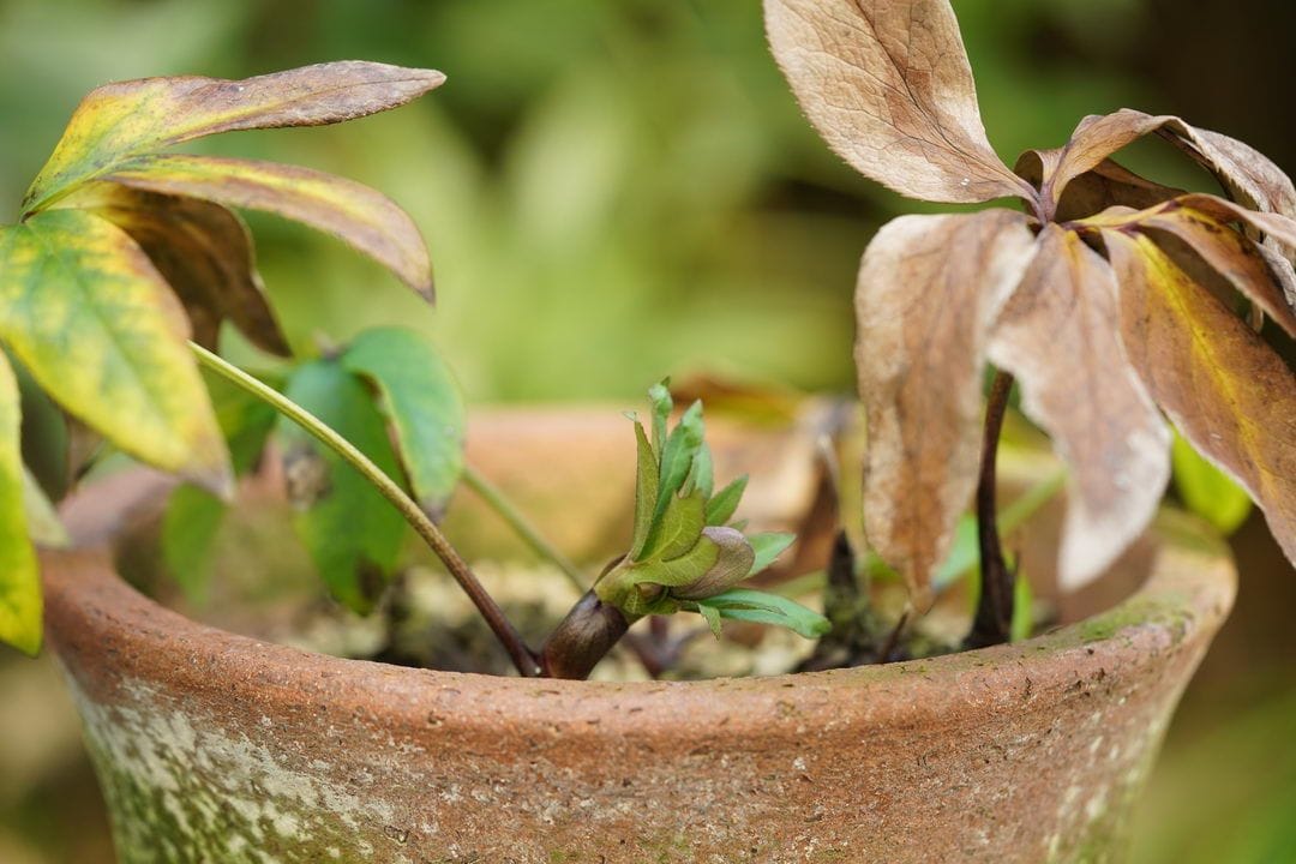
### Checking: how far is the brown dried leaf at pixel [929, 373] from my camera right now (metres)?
0.317 m

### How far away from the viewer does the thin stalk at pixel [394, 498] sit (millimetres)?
352 mm

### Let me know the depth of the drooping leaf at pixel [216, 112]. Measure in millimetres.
352 mm

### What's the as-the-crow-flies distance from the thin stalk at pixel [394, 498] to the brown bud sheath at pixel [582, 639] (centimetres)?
4.2 cm

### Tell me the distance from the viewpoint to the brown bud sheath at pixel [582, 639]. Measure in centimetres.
35.9 cm

